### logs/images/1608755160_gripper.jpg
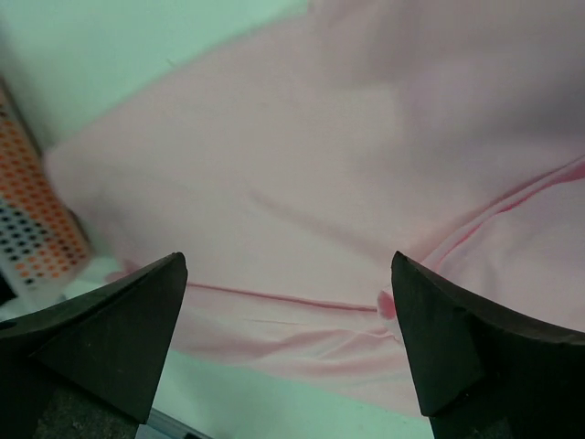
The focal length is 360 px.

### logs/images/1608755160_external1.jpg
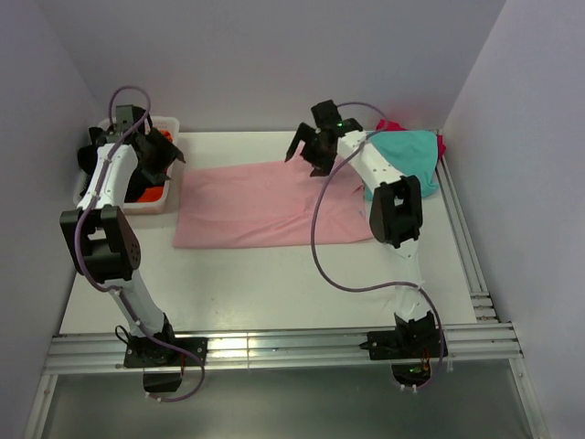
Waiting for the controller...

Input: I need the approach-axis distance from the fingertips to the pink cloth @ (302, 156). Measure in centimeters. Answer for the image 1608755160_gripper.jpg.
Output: Approximately 10.8 centimetres
